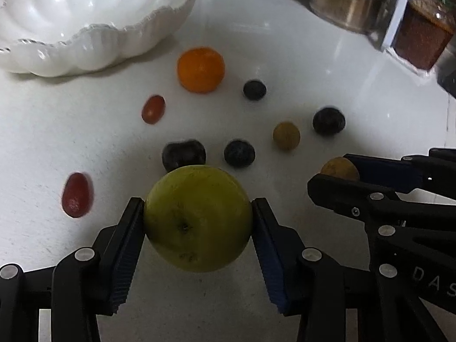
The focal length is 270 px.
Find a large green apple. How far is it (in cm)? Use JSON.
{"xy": [196, 210], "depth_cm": 9.6}
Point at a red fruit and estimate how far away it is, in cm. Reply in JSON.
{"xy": [78, 188], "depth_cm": 15.9}
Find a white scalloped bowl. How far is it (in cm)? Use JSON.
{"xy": [121, 19], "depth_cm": 34.0}
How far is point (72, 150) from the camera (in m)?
0.20
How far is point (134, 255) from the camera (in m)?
0.09
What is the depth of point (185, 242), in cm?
9.7
